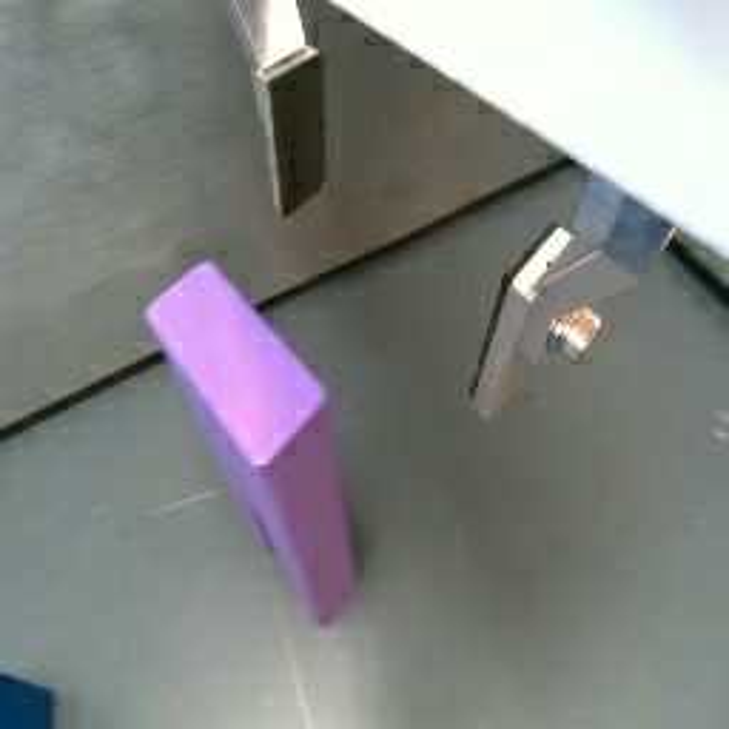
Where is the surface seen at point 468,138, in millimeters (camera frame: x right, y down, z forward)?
(67, -102, 264)

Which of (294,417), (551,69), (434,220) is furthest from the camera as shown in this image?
(434,220)

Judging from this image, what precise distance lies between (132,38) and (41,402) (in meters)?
0.144

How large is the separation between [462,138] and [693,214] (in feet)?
0.727

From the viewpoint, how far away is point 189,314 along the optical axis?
116 millimetres

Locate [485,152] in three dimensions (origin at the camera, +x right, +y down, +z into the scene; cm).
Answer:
(7.9, -9.8, 26.9)

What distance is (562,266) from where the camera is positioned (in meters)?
0.101

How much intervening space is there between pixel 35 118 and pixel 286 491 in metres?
0.205

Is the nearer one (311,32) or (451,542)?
(451,542)

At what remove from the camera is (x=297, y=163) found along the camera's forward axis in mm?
165

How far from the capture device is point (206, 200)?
234mm

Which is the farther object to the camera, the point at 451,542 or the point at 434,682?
the point at 451,542

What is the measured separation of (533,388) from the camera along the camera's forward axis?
0.712 feet

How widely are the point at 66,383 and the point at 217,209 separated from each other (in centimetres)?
10.3

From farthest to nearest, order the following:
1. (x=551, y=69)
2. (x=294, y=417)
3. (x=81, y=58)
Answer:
(x=81, y=58) → (x=294, y=417) → (x=551, y=69)

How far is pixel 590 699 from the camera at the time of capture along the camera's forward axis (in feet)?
0.508

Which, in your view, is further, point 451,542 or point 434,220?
point 434,220

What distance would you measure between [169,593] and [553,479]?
6.60 inches

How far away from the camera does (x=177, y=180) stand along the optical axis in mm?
229

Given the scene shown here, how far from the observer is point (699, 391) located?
0.209m

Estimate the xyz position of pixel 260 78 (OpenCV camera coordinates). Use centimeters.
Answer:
(-3.1, -7.1, 14.6)

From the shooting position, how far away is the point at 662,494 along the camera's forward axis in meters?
0.187

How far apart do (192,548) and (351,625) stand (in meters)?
0.074
